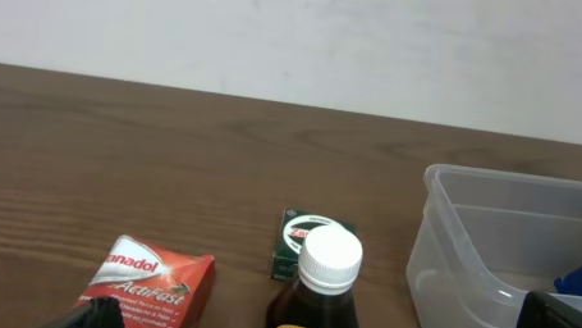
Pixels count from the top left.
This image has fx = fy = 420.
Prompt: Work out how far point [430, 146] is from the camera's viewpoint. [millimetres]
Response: 557

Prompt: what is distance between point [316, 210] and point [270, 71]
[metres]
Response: 0.242

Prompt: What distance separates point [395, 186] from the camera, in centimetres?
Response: 46.6

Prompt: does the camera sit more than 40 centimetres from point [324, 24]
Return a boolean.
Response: True

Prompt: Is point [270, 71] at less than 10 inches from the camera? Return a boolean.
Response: False

